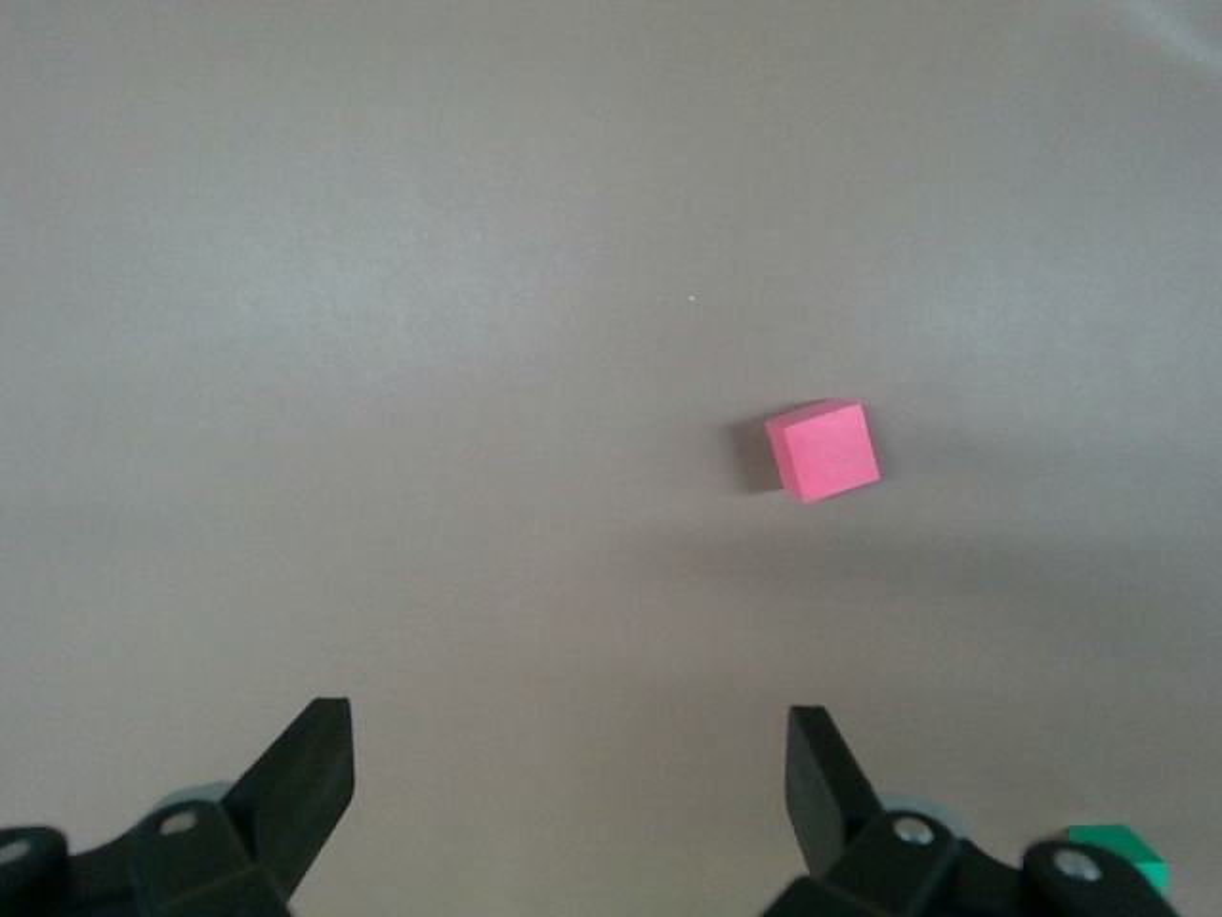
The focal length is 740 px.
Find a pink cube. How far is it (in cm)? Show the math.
Position in the image: (821, 440)
Edge pixels: (778, 462), (870, 436)
Size in pixels = √((870 − 778)² + (462 − 436)²) = 96 px
Physical size ≈ 6.9 cm
Depth = focal length × physical size / size in pixels = 740 × 6.9 / 96 = 53.2 cm
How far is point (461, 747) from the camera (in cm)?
63.7
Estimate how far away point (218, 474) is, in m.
0.60
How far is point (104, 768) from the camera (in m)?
0.64
